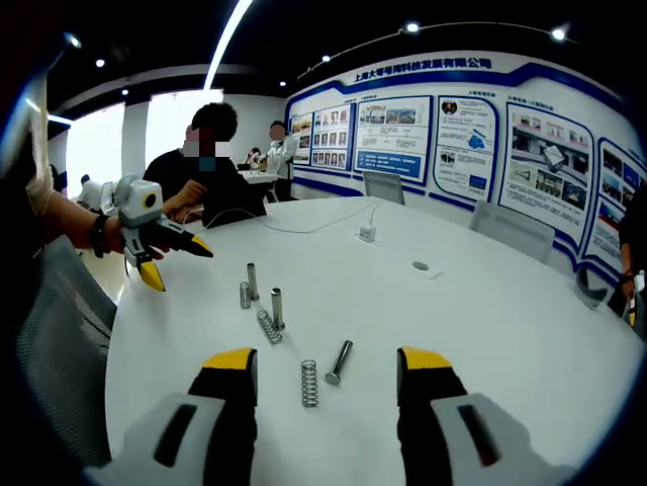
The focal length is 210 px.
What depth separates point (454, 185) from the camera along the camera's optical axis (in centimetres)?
179.6

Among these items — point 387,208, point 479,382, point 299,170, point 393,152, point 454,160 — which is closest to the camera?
point 479,382

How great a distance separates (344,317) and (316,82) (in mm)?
4284

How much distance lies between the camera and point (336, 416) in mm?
153

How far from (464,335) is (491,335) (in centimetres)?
5.7

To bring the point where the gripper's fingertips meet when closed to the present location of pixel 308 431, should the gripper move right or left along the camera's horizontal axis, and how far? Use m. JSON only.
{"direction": "left", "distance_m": 0.020}

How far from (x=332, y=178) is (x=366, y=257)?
124.26 inches

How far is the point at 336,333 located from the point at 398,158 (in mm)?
2476

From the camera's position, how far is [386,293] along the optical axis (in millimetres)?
348

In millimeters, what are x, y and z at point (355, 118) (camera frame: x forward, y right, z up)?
(2634, 404, 1882)

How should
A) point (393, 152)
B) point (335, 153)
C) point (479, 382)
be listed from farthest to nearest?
point (335, 153) → point (393, 152) → point (479, 382)

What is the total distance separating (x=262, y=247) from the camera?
48.0cm

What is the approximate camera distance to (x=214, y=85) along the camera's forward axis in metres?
2.987

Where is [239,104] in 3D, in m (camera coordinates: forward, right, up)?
(3.584, -1.928, 3.178)

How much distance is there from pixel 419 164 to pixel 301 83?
329.5cm

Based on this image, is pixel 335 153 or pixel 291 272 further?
pixel 335 153

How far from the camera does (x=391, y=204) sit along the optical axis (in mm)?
1109

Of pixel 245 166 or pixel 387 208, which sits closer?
pixel 387 208

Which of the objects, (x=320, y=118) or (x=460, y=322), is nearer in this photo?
(x=460, y=322)

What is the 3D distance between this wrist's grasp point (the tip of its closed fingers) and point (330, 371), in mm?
102

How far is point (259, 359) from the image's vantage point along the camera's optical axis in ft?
0.682

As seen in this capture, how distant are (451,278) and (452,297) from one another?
76 mm

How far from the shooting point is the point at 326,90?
2.962 metres

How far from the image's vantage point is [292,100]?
386.1cm

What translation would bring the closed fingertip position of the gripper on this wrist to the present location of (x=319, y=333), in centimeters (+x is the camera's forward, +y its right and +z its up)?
(13.2, -1.3, -4.4)

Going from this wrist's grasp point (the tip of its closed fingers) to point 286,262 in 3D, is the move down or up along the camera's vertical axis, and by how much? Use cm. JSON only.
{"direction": "up", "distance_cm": 3.6}

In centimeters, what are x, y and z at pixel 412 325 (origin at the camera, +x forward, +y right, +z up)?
(27.4, 12.2, -10.8)
